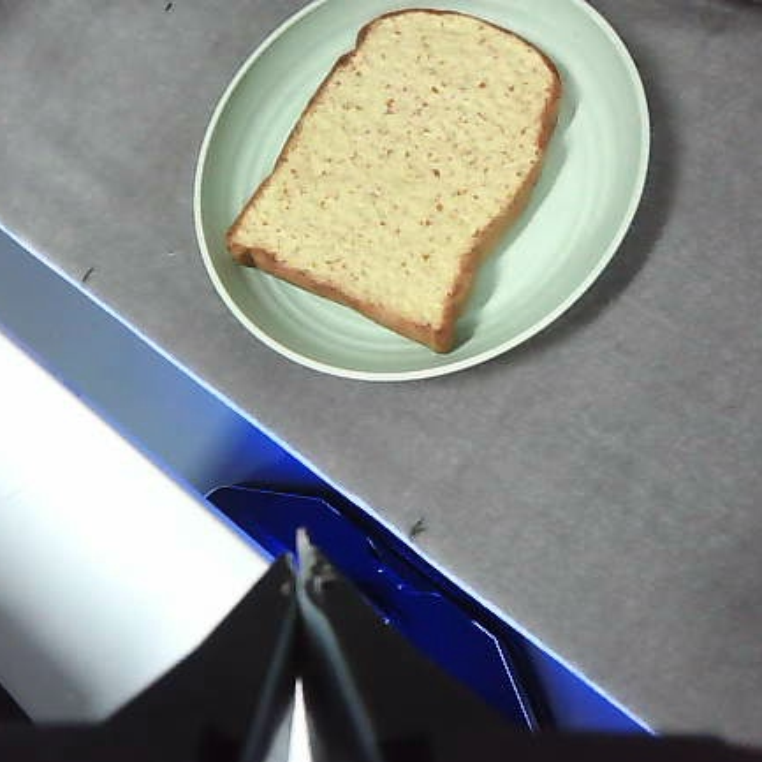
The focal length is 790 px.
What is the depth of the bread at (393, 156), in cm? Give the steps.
Actual span ~ 11.1 cm
Edges: (305, 111), (514, 218)
Span in the image = sqrt((514 - 305)**2 + (218 - 111)**2) = 235 px
Depth = focal length * actual span / span in the image = 790 * 11.1 / 235 = 37.3 cm
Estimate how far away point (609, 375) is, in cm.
32.6
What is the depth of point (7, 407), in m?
0.412
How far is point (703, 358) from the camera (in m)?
0.316
